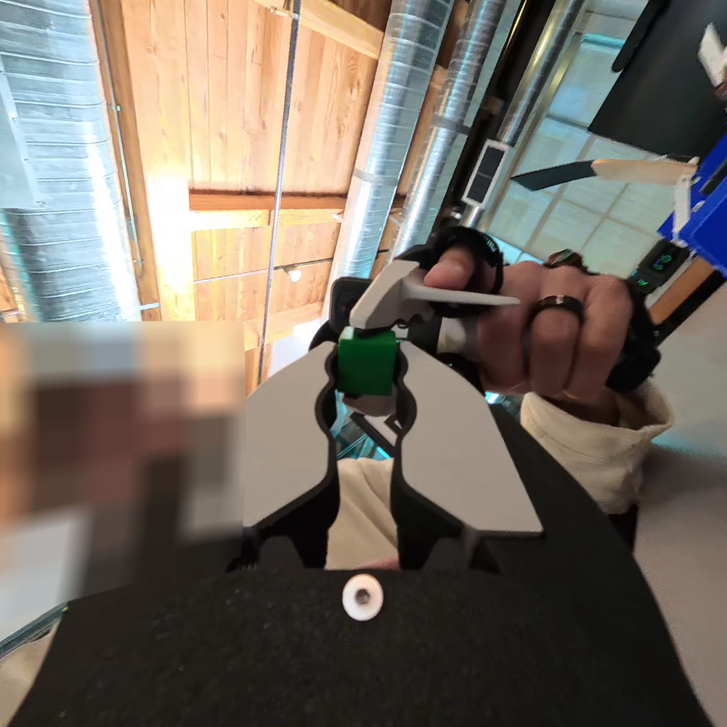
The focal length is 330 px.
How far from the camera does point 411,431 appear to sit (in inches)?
3.31

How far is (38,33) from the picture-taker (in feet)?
3.59

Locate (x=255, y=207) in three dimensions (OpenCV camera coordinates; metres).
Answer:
(-0.855, -1.234, 2.649)

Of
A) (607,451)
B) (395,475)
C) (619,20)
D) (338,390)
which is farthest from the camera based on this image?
(619,20)

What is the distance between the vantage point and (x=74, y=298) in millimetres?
1606

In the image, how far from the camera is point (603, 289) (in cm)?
16.1

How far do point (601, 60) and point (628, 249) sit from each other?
212.0cm

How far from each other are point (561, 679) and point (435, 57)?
134.11 inches

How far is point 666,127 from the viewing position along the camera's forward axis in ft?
8.94

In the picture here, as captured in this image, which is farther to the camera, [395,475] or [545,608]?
[395,475]

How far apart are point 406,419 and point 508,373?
0.311 feet

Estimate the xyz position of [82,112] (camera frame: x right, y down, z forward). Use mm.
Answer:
(-1055, -941, 1267)

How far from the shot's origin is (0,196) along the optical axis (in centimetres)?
123.0

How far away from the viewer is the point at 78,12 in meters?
1.13

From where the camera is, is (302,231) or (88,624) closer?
(88,624)

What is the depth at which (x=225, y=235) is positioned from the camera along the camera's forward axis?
111.36 inches

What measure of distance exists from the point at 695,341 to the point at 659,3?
12.287 ft

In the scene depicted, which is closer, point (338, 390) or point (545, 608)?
point (545, 608)

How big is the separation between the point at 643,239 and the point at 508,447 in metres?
5.40

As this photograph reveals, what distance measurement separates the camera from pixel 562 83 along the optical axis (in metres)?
4.01

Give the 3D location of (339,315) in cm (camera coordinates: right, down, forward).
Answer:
(-1.9, -3.7, 26.0)

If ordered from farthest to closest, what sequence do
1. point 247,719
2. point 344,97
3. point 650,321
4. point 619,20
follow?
point 619,20 → point 344,97 → point 650,321 → point 247,719

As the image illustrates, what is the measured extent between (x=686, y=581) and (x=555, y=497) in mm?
189
